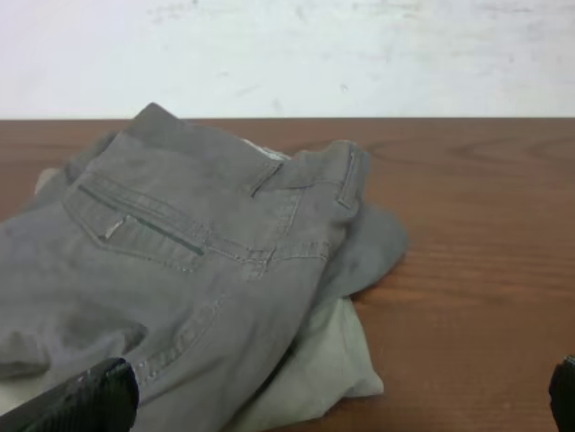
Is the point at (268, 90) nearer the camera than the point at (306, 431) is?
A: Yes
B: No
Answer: B
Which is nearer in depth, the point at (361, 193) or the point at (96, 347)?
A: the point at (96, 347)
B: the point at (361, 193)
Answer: A
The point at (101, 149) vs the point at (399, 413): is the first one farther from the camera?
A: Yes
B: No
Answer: A
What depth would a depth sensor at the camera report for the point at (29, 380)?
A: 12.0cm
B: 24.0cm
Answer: B
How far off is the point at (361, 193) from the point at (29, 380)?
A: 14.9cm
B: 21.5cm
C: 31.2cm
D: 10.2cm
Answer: B
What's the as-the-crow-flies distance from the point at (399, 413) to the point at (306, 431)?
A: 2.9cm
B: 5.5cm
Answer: B
